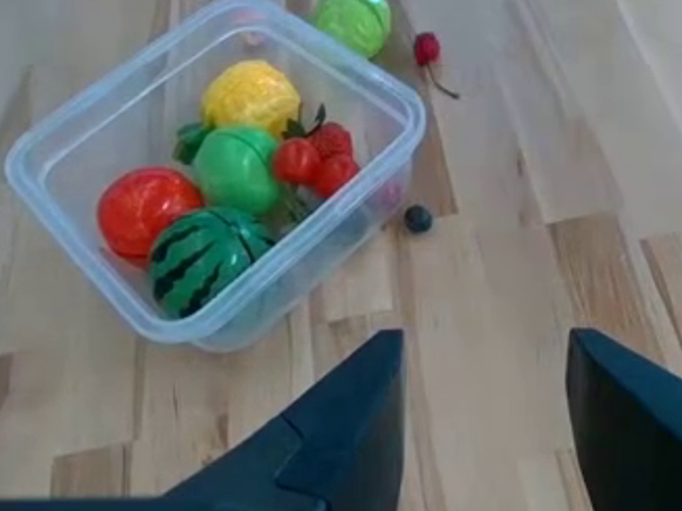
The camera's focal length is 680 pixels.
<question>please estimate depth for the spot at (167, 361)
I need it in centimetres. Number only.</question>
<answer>37.2</answer>
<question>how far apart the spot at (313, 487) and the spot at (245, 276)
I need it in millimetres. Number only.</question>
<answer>250</answer>
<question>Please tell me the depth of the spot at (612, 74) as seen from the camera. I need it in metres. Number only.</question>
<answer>0.408</answer>
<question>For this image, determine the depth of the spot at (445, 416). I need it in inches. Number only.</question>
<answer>12.6</answer>
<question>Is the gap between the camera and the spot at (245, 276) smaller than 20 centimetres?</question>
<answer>no</answer>
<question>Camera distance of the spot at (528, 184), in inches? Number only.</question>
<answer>14.9</answer>
